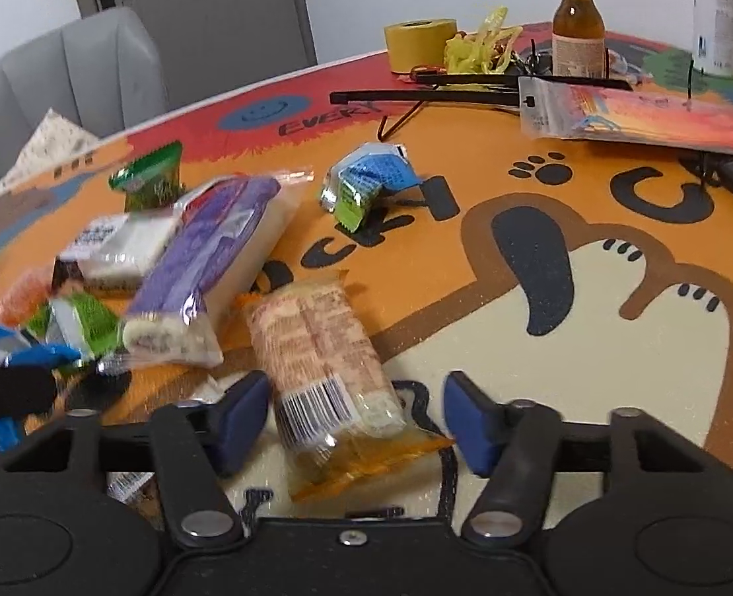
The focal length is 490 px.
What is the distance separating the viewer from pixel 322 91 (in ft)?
1.573

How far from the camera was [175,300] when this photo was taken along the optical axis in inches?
7.53

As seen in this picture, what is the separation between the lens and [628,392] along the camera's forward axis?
157 mm

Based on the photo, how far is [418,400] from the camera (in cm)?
17.3

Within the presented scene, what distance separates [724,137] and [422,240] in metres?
0.228

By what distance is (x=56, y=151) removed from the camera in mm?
861

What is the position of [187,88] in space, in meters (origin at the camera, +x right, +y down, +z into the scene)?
(-0.714, -0.828, 1.756)

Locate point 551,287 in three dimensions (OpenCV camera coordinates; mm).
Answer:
(81, -4, 207)

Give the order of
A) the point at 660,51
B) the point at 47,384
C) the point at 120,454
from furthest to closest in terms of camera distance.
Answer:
1. the point at 660,51
2. the point at 47,384
3. the point at 120,454

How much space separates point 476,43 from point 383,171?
231mm

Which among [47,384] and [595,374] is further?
[595,374]

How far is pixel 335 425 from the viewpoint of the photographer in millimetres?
141

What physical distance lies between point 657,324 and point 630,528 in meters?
0.153

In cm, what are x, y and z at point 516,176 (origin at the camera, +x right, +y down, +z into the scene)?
(9.2, -7.3, 28.4)

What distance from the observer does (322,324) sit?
0.175m

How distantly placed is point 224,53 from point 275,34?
0.226m

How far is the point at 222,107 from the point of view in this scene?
0.497 m

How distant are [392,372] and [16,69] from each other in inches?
44.90

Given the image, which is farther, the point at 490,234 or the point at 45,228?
the point at 45,228

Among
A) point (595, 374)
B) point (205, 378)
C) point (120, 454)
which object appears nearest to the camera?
point (120, 454)

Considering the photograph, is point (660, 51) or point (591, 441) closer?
point (591, 441)

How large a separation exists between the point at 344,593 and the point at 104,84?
3.713 ft

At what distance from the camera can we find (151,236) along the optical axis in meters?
0.252
